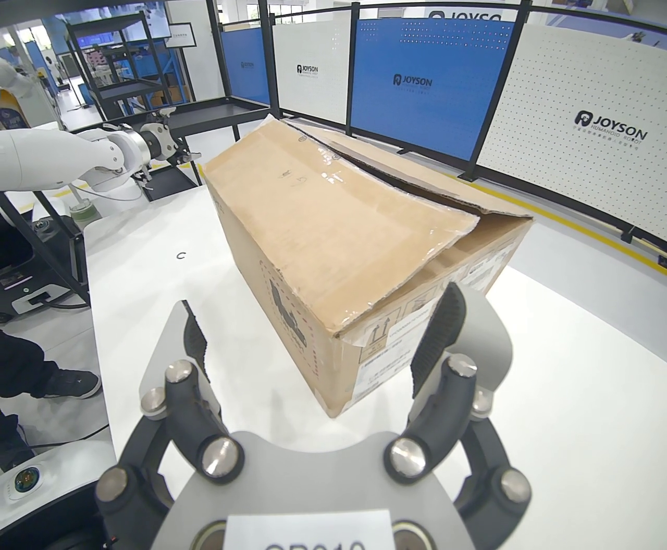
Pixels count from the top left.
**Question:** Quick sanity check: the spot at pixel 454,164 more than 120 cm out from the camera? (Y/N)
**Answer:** Y

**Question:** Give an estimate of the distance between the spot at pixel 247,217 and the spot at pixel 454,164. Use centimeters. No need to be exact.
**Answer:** About 255 cm, straight-line.

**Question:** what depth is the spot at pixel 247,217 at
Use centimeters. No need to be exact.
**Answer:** I'd estimate 23 cm.

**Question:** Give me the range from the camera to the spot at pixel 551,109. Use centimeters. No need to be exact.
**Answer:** Close to 157 cm.

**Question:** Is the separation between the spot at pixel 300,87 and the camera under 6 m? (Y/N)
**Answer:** Y

